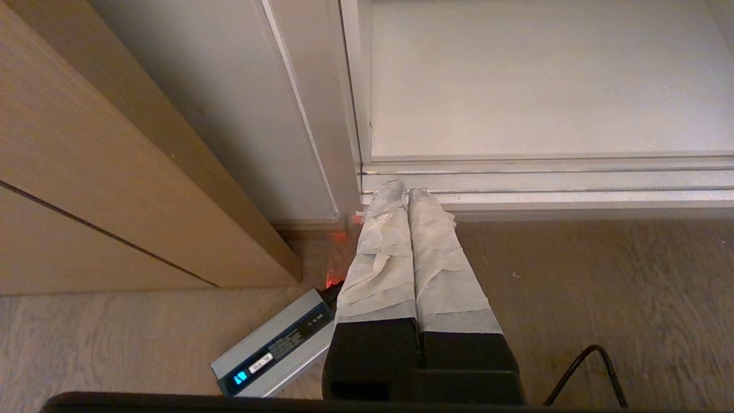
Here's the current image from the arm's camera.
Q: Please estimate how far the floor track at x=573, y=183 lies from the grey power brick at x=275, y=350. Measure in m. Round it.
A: 0.59
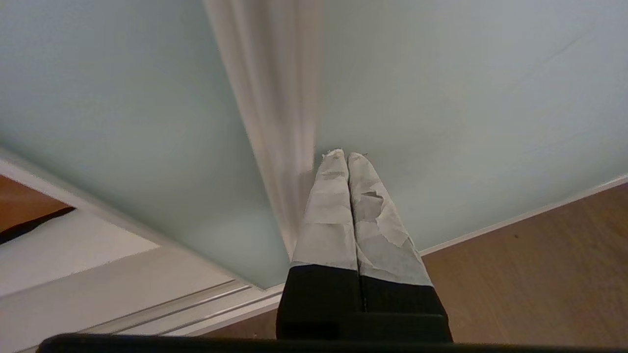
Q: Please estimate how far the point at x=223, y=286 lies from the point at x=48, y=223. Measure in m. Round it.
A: 0.49
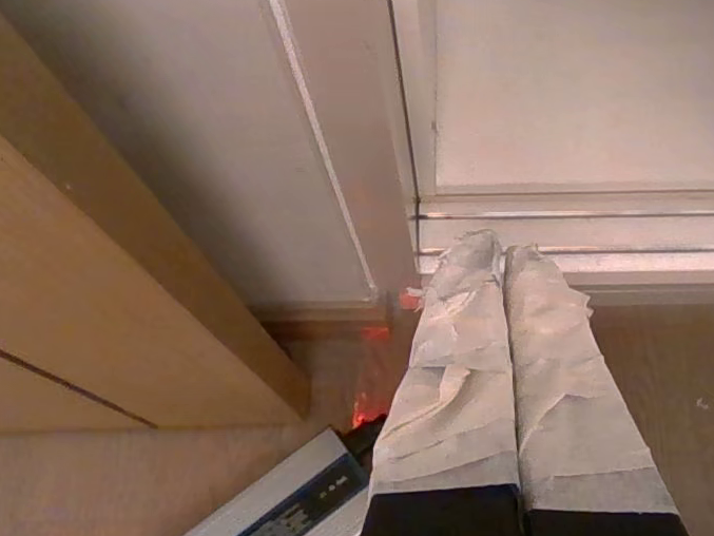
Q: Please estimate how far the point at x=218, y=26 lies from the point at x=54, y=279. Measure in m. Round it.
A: 0.17
